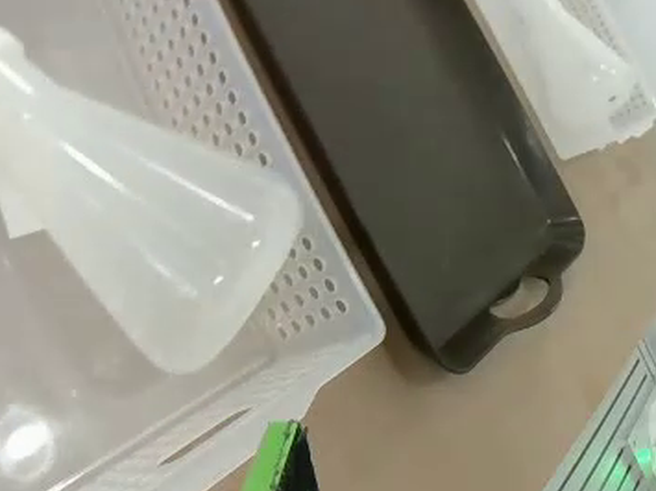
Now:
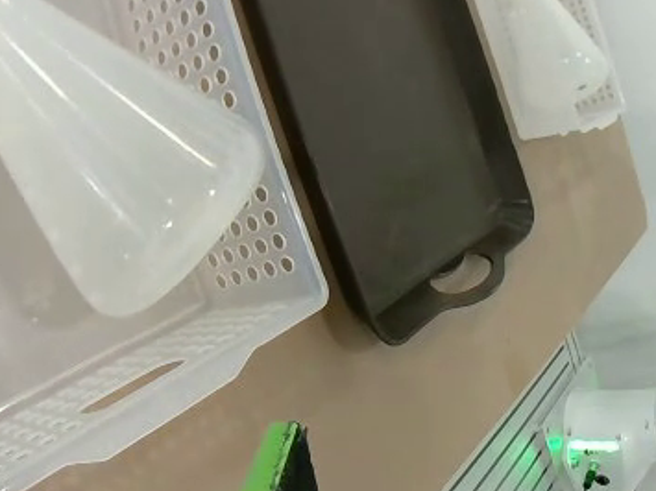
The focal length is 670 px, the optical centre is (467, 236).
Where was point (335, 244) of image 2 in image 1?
[389, 284]
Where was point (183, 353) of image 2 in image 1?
[251, 401]
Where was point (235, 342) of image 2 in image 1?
[298, 384]
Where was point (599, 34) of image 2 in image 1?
[621, 43]
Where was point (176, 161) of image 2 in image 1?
[218, 221]
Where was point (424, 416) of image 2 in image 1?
[501, 440]
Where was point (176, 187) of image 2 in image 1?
[221, 244]
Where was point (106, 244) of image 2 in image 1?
[162, 306]
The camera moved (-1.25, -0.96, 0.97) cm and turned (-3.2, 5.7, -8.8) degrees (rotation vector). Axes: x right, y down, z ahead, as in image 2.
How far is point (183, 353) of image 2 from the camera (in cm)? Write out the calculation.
Match in image 1: (251, 401)
Lens distortion: too large to triangulate
Depth by eye ≈ 27.2 cm
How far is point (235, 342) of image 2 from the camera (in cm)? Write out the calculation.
Match in image 1: (298, 384)
Lens distortion: too large to triangulate
Depth by eye ≈ 26.7 cm
